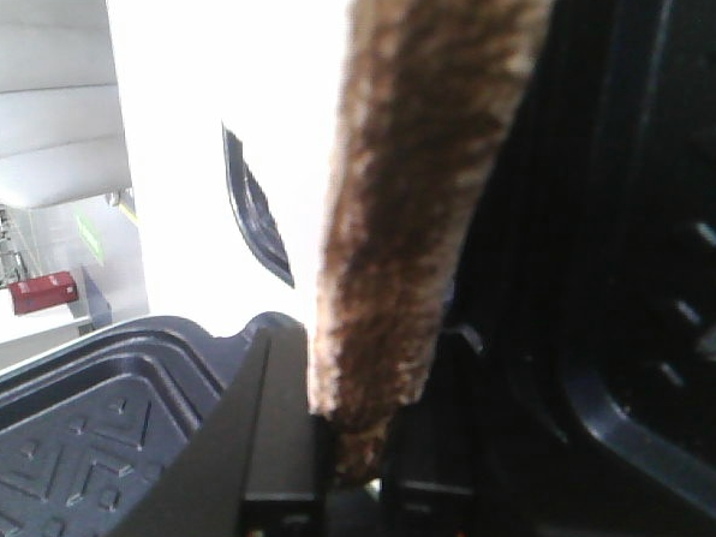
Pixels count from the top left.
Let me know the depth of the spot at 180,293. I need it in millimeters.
467

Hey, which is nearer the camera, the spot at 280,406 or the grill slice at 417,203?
grill slice at 417,203

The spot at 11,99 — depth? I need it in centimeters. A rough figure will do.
117

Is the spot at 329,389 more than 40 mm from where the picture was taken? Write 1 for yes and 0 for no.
1

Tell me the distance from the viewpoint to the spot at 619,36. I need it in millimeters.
81

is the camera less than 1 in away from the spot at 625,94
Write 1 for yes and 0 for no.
0

